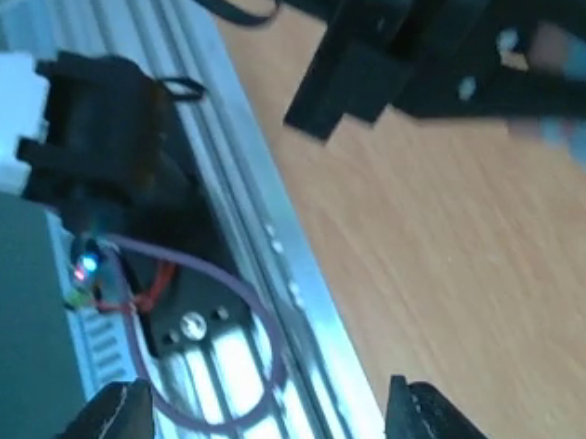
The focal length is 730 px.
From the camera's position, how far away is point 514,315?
418 mm

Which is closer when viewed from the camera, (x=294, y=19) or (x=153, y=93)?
(x=153, y=93)

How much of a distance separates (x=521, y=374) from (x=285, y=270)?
0.152 meters

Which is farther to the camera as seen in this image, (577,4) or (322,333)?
(322,333)

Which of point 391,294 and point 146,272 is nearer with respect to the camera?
point 391,294

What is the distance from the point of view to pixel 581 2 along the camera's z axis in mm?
161

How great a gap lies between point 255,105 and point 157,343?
0.580 ft

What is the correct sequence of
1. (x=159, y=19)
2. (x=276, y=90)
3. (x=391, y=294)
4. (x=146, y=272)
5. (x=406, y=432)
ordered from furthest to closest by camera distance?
(x=159, y=19)
(x=276, y=90)
(x=146, y=272)
(x=391, y=294)
(x=406, y=432)

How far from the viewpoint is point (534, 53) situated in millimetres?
204

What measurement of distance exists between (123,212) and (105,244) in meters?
0.112

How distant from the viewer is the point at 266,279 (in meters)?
0.472

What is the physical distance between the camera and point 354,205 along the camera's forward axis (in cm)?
46.8

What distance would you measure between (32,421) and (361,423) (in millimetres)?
217

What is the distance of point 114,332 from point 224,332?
7.8 cm

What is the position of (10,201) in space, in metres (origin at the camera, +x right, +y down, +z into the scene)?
(-0.215, -0.013, 0.548)

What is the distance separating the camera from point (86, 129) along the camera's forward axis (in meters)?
0.373

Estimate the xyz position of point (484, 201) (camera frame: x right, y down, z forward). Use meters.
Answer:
(0.114, -0.011, 0.443)

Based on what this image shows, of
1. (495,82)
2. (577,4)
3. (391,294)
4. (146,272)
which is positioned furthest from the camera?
(146,272)

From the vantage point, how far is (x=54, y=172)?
14.38 inches

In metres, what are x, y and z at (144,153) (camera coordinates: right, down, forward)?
(-0.080, -0.035, 0.387)

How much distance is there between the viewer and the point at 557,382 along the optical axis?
1.313 feet

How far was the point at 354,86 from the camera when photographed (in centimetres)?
16.9

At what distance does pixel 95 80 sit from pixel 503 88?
0.815ft
